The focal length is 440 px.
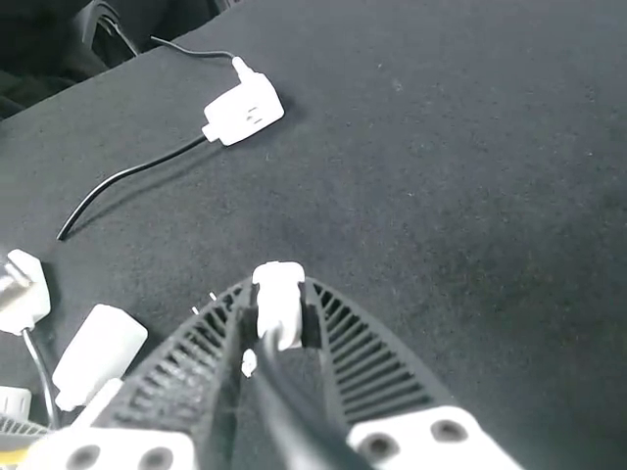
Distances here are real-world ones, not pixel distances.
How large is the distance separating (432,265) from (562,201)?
0.072m

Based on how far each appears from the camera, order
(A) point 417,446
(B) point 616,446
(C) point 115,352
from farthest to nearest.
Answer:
(C) point 115,352 > (B) point 616,446 > (A) point 417,446

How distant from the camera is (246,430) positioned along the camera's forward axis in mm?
218

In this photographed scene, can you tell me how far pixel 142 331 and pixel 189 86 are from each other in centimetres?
19.8

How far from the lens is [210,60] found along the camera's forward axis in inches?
14.21

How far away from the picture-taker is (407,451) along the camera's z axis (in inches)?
2.84

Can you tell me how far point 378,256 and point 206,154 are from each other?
0.147 m

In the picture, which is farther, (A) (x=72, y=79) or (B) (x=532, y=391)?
(A) (x=72, y=79)

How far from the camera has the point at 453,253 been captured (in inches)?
9.01

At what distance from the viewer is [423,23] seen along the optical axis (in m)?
0.310

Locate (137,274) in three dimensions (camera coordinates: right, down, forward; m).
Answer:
(-0.107, 0.029, 0.281)

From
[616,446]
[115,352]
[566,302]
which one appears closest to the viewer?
[616,446]

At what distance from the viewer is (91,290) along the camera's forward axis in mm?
286

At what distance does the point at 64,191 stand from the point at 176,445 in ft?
1.033

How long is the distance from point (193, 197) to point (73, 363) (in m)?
0.120

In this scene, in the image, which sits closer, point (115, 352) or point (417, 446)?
point (417, 446)

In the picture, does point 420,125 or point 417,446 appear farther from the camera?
point 420,125

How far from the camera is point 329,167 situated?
276 millimetres

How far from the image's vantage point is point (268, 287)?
12.7 cm

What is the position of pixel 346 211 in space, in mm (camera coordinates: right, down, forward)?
(22, -11, 259)

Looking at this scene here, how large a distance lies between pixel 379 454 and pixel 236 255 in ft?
0.659

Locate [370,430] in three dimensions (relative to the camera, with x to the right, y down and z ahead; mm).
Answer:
(11, 34, 76)

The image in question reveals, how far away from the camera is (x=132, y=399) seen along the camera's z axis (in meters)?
0.085
